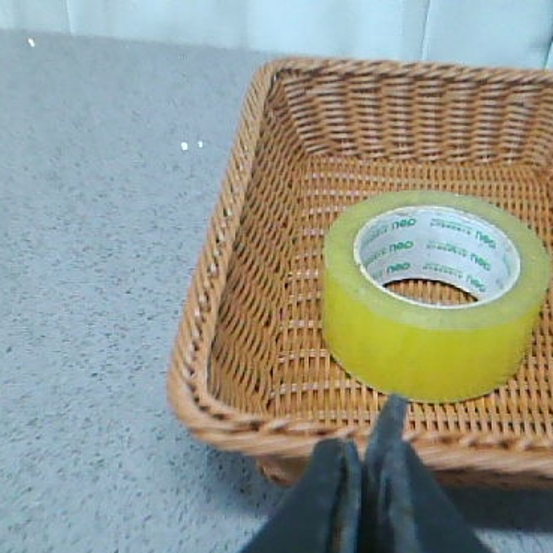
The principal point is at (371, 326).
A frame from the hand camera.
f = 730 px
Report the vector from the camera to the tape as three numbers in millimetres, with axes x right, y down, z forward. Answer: (27, 12, 329)
